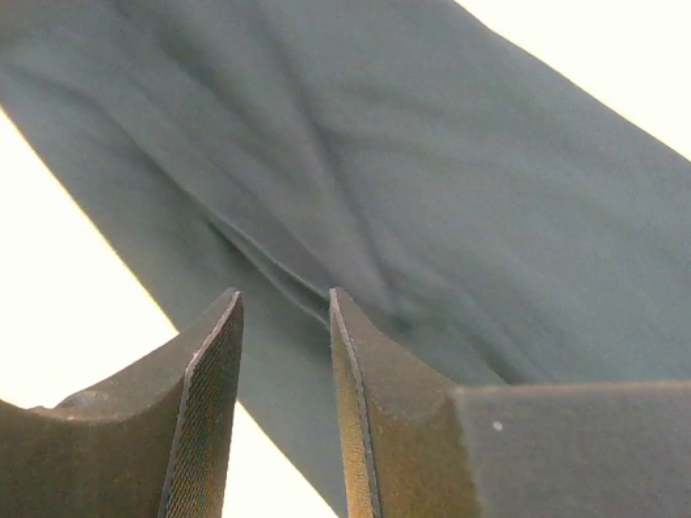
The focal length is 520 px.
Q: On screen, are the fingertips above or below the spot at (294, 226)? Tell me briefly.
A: In the camera image, the fingertips are below the spot at (294, 226).
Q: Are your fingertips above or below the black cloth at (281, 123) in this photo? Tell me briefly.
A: The fingertips appear below the black cloth at (281, 123) in the photo.
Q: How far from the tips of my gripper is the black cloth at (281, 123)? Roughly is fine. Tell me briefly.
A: 12 cm from the fingertips.
